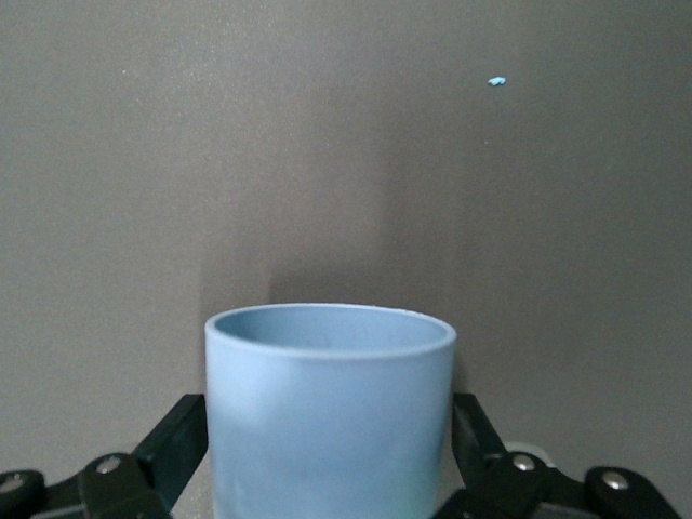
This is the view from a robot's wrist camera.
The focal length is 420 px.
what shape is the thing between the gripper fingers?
roughly cylindrical, open top
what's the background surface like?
plain grey-brown, slightly speckled
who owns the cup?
can't tell from the photo
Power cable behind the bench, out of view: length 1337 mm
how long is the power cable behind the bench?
1337 mm
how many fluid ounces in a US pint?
16 fluid ounces
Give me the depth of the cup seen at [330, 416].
11 centimetres
